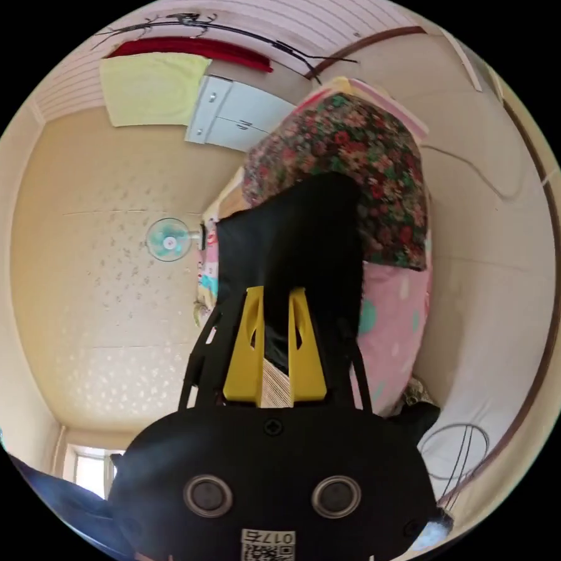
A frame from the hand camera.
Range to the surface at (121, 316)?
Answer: In this image, the depth of the surface at (121, 316) is roughly 111.1 centimetres.
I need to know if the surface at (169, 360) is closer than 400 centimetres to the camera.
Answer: yes
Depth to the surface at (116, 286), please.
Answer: The distance from the camera to the surface at (116, 286) is 105.8 centimetres.
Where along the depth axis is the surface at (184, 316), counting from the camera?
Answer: In camera coordinates, the surface at (184, 316) has a depth of 141.9 centimetres.
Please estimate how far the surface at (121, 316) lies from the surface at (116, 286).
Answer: A string stretched from the surface at (121, 316) to the surface at (116, 286) would measure 26.3 centimetres.
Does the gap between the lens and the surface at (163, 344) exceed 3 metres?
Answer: no
